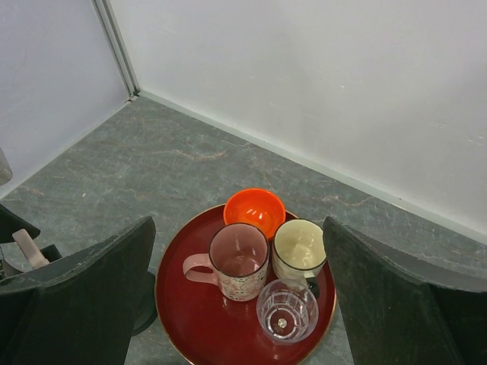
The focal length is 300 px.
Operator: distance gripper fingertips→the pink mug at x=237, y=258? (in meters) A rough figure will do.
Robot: 0.40
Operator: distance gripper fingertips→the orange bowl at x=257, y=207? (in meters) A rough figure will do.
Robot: 0.42
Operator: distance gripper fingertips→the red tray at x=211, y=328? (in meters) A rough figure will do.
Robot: 0.39
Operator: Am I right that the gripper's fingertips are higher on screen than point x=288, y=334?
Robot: yes
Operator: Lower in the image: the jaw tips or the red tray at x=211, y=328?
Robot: the red tray at x=211, y=328
